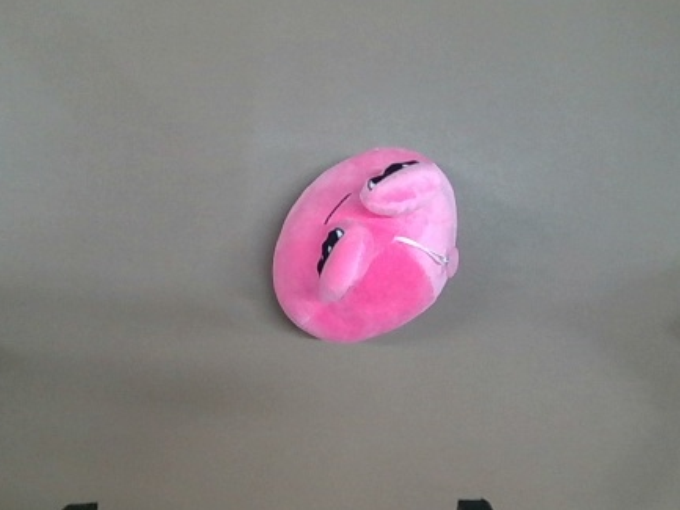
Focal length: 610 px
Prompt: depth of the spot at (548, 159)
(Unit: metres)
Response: 0.635 m

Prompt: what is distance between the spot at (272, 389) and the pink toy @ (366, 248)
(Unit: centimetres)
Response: 23.8 cm

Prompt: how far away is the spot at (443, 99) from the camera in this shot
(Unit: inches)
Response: 24.6 in

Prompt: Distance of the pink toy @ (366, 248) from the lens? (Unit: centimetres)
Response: 46.2 cm

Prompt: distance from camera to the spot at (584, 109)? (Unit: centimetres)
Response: 63.5 cm

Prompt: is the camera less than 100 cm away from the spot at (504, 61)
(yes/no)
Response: yes

